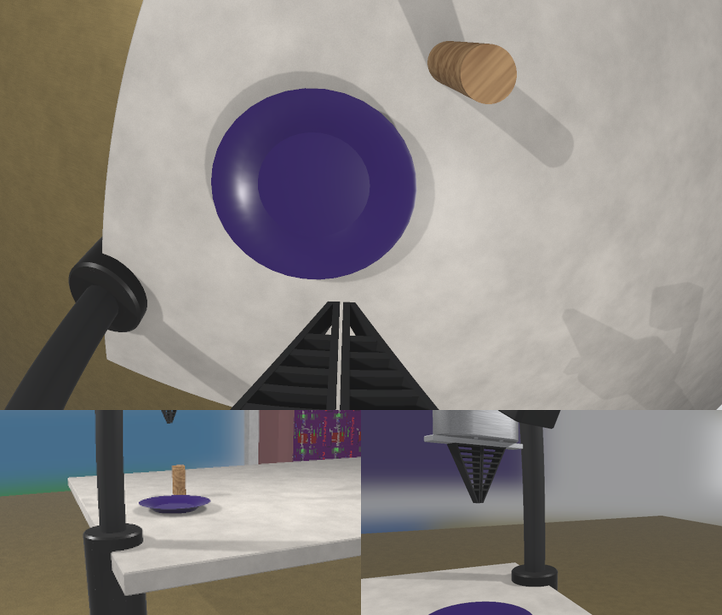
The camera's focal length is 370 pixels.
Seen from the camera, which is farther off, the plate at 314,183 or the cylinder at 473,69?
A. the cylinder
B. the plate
B
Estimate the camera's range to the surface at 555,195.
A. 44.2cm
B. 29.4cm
B
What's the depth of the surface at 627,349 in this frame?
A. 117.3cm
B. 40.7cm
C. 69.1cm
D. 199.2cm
B
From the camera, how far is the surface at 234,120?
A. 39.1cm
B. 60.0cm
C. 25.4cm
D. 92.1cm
C
